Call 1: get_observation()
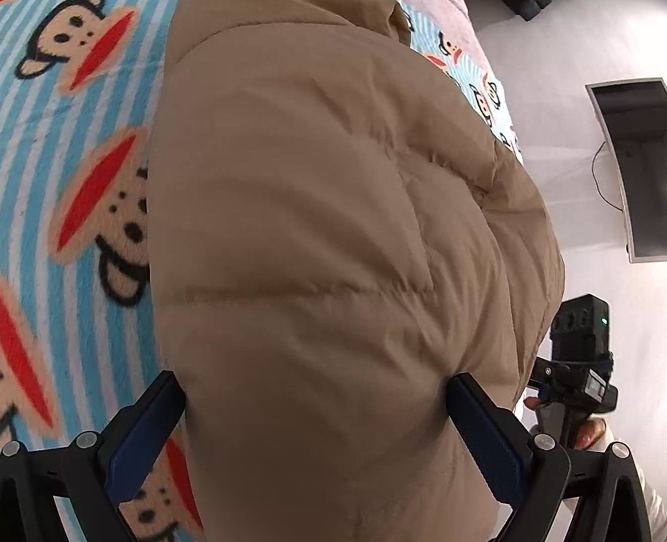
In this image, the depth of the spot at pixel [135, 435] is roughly six centimetres.
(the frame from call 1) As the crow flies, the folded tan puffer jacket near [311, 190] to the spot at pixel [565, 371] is twenty-four centimetres.
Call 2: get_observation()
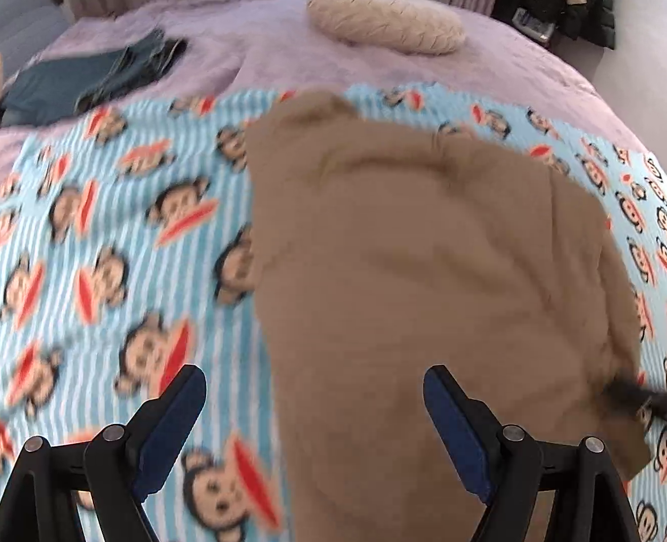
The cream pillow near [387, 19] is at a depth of forty-six centimetres.
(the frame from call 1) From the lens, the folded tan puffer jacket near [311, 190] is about nine centimetres away.
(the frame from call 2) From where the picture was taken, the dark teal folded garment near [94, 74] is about forty-two centimetres away.
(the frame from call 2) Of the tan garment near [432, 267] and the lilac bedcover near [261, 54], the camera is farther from the lilac bedcover.
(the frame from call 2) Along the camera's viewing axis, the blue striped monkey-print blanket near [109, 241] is twenty-seven centimetres out.
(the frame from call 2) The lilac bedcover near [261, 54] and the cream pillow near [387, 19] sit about twenty-six centimetres from each other.
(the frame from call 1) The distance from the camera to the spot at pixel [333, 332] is nine centimetres.
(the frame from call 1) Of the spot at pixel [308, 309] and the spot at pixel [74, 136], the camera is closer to the spot at pixel [308, 309].
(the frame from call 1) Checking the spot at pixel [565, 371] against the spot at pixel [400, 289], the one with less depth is the spot at pixel [400, 289].
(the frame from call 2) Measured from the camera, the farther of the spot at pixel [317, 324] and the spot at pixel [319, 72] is the spot at pixel [319, 72].
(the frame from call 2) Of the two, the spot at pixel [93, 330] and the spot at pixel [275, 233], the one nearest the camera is the spot at pixel [275, 233].
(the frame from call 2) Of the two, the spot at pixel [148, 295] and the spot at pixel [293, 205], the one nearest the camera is the spot at pixel [293, 205].
